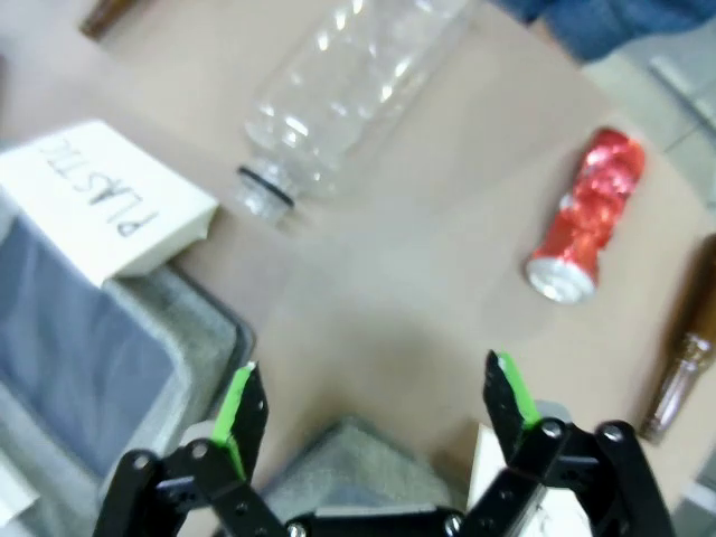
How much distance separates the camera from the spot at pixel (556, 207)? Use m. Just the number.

0.284

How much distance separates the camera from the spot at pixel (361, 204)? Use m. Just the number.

0.275

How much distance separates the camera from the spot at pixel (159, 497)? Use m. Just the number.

0.080

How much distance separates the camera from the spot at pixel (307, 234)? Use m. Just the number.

0.271

